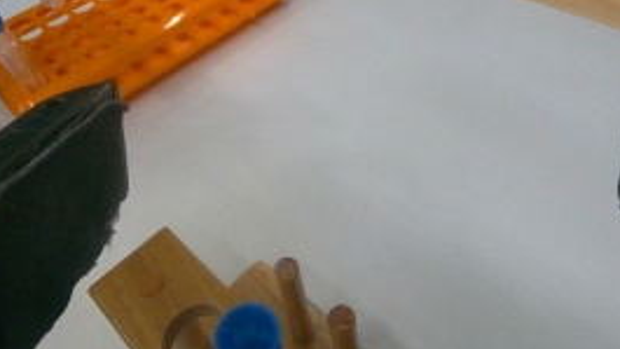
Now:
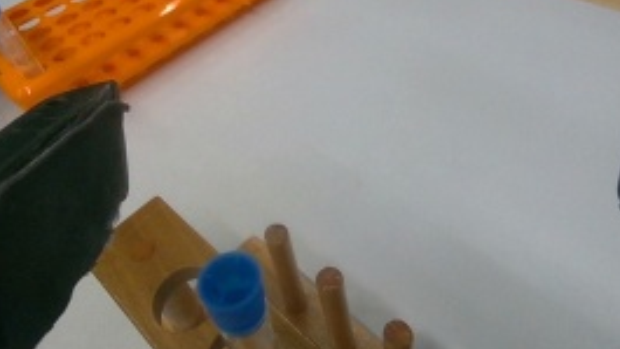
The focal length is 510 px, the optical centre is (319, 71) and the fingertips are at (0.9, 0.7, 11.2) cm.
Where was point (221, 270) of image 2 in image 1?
[238, 322]
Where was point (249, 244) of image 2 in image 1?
[254, 270]
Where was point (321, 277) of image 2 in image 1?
[333, 316]
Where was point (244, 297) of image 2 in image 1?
out of view
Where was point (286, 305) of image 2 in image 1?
[293, 336]
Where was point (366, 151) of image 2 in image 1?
[372, 171]
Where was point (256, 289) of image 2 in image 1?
[275, 344]
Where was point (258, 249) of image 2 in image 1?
[264, 275]
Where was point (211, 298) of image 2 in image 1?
out of view
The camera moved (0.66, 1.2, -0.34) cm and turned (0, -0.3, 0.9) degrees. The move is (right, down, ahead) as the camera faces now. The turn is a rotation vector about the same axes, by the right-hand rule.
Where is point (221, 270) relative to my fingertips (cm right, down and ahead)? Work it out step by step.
In image 1: (238, 322)
Lens distortion: small
With the camera's turn undone = (238, 322) rotated by (0, 0.3, -0.9) degrees = (245, 323)
Shift in y = 323 - 270 = 53 px
Pixels from centre = 323 - 71 = 252 px
Depth = (focal length * move down - pixels from centre * move ahead) / shift = (510 * 1.2 - 252 * (-0.34)) / 53 = (612 - (-85.68)) / 53 = 697.68 / 53 = 13.2 cm
Right of the camera = (x - centre x) * depth / focal length = (221 - 319) * 13.2 / 510 = -2.5 cm
Down from the camera = (y - centre y) * depth / focal length = (270 - 71) * 13.2 / 510 = 5.2 cm
Offset = (right, down, depth) - fingertips = (-2.5, 5.2, 13.2) - (0.9, 0.7, 11.2) = (-3.4, 4.5, 2.0) cm
Between the fingers? no
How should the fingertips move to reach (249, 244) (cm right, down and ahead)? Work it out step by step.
In image 1: (254, 270)
Lens distortion: small
With the camera's turn undone = (254, 270) rotated by (0, 0.3, -0.9) degrees = (260, 271)
Shift in y = 271 - 244 = 27 px
Pixels from centre = 271 - 71 = 200 px
Depth = (focal length * move down - pixels from centre * move ahead) / shift = (510 * 1.2 - 200 * (-0.34)) / 27 = (612 - (-68)) / 27 = 680 / 27 = 25.2 cm
Right of the camera = (x - centre x) * depth / focal length = (249 - 319) * 25.2 / 510 = -3.5 cm
Down from the camera = (y - centre y) * depth / focal length = (244 - 71) * 25.2 / 510 = 8.5 cm
Offset = (right, down, depth) - fingertips = (-3.5, 8.5, 25.2) - (0.9, 0.7, 11.2) = (-4.4, 7.8, 14.0) cm
Between the fingers? no
